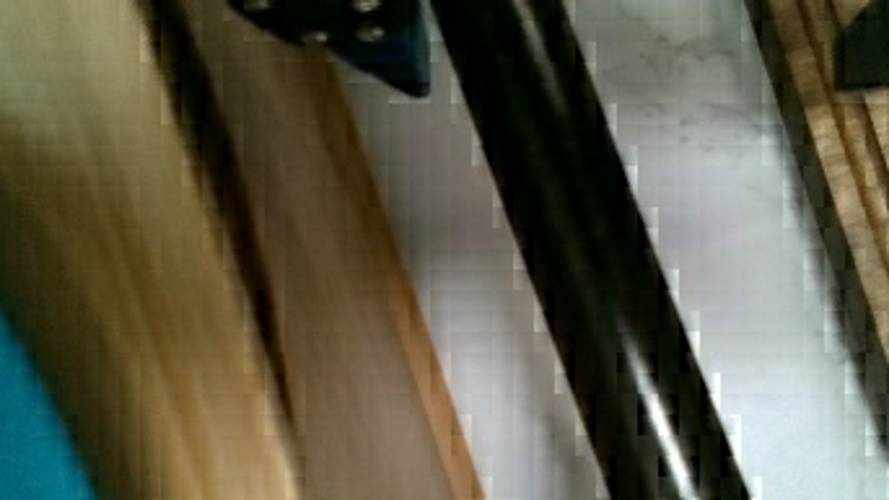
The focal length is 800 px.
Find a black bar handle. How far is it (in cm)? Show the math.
Position in the image: (612, 338)
Endpoints: (553, 338), (670, 291)
Apparent size = √((670 − 553)² + (338 − 291)²) = 126 px
True size ≈ 2.0 cm
Depth = focal length × true size / apparent size = 800 × 2.0 / 126 = 12.7 cm
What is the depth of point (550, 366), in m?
0.215
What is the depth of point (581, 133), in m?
0.124
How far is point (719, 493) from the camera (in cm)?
12.0
